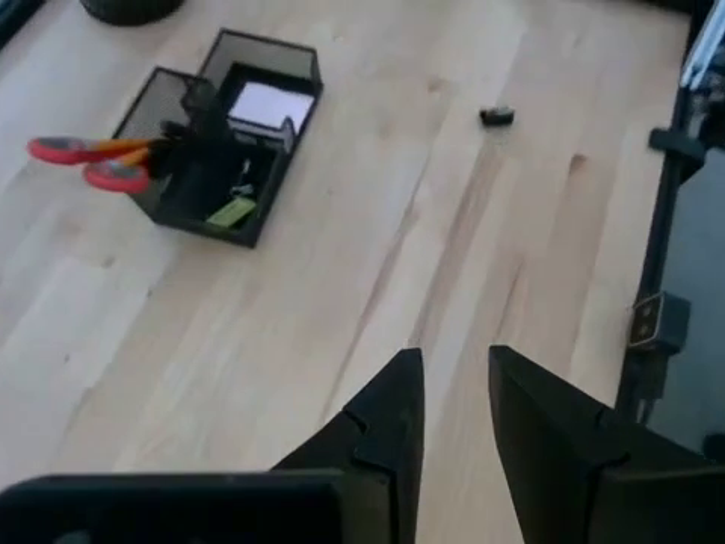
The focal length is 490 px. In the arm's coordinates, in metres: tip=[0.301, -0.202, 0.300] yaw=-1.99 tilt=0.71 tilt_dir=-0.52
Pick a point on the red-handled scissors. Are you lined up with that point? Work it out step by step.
Red-handled scissors: pixel (91, 151)
Where the gripper would land if it went straight down: (389, 431)
Offset right in the picture ≈ -0.216 m
Offset up in the picture ≈ 0.181 m
Picture right, in the arm's axes = (cos(yaw), sin(yaw)) = (cos(-1.99), sin(-1.99)) = (-0.407, -0.913)
Picture up, in the arm's axes = (-sin(yaw), cos(yaw)) = (0.913, -0.407)
Move = offset right * picture right + offset up * picture up = -0.216 * (-0.407, -0.913) + 0.181 * (0.913, -0.407) = (0.253, 0.124) m
New position = tip + move = (0.301, -0.202) + (0.253, 0.124) = (0.554, -0.078) m
Distance to move = sqrt(0.253^2 + 0.124^2) = 0.282 m
Lined up (within 0.02 m)? 0.282 >= 0.02, so no
